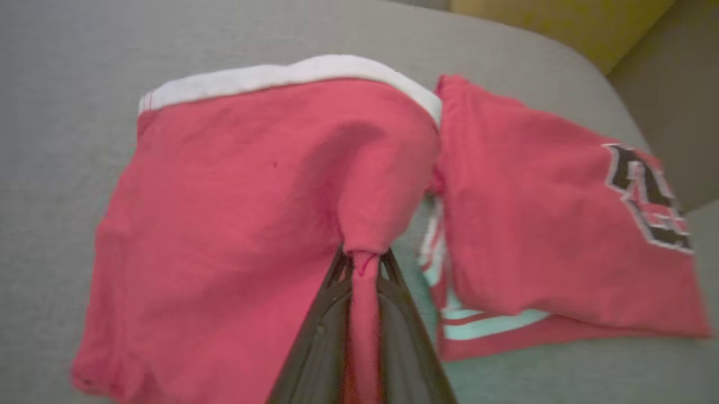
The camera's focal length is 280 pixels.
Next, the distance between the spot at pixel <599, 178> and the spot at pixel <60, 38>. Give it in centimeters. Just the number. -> 45.4
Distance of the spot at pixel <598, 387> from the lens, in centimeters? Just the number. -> 16.1
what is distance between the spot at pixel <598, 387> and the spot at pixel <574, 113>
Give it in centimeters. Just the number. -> 26.6
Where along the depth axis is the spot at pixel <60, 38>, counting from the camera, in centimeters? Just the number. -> 22.3
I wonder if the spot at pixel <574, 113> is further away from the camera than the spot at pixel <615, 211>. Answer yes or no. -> Yes
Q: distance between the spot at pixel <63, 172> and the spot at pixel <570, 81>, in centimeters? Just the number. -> 49.0
